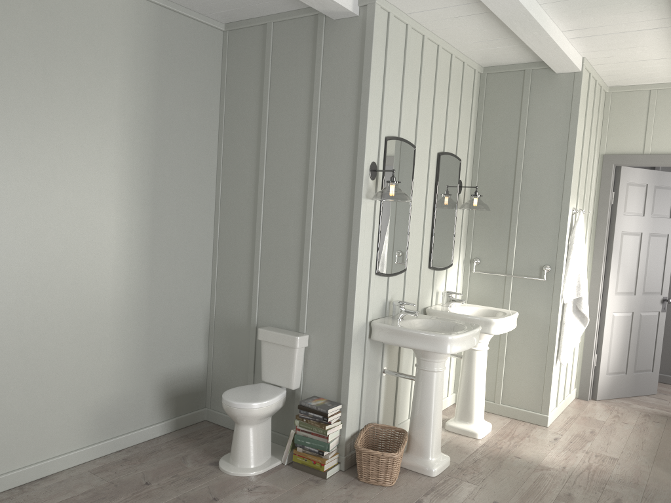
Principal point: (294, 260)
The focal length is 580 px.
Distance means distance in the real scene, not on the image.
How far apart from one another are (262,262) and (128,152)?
1081mm

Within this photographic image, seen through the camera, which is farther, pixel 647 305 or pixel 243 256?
pixel 647 305

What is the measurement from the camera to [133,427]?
3.67 metres

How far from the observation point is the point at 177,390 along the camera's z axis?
3941 millimetres

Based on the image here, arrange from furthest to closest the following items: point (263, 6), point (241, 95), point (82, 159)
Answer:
point (241, 95)
point (263, 6)
point (82, 159)

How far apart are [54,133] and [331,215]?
5.25 ft

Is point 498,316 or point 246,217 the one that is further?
point 498,316

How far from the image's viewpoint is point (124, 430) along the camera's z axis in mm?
3613

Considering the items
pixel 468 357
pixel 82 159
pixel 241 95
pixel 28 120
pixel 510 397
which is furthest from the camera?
pixel 510 397

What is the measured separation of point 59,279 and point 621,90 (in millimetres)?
4745

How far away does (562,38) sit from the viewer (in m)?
3.72

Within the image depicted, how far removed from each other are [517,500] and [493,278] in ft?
6.24

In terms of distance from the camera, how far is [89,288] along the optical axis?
331cm

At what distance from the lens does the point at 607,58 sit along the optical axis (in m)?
4.22

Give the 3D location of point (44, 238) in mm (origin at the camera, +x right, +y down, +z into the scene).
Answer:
(-1324, -119, 3066)

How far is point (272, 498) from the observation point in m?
3.11

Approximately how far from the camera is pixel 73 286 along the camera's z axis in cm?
323

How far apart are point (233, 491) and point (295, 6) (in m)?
2.85

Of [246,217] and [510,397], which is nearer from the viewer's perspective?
[246,217]

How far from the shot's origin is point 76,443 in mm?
3349

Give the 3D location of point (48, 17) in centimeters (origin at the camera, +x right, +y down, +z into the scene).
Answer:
(-126, -125, 296)

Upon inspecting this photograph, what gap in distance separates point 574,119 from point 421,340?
7.28 ft

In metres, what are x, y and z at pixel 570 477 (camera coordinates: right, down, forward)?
(1.71, 1.35, 3.59)
